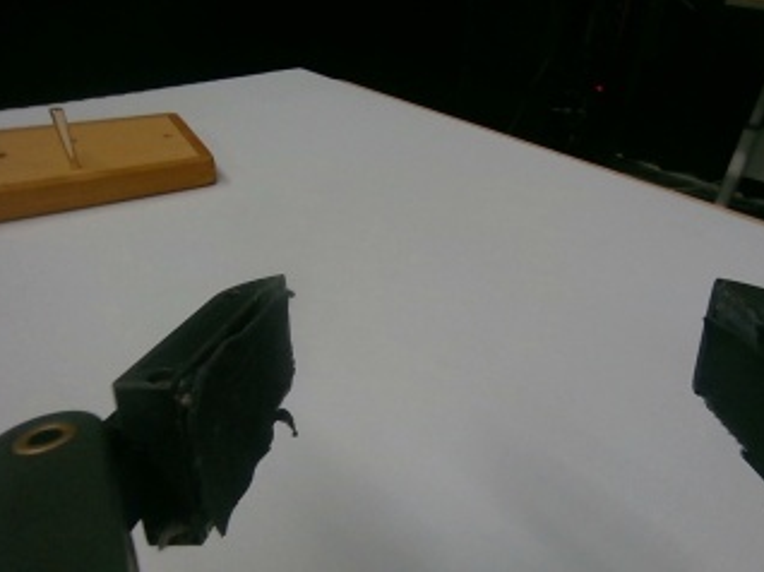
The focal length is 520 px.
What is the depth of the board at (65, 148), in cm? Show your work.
Physical size ≈ 6.3 cm
Opposite edges: (58, 108), (76, 207)
Apparent size = √((76 - 58)² + (207 - 108)²) = 101 px
Distance = focal length × physical size / apparent size = 520 × 6.3 / 101 = 32.4 cm
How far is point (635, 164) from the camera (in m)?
1.919
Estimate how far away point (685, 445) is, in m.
0.225
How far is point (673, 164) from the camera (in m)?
1.882
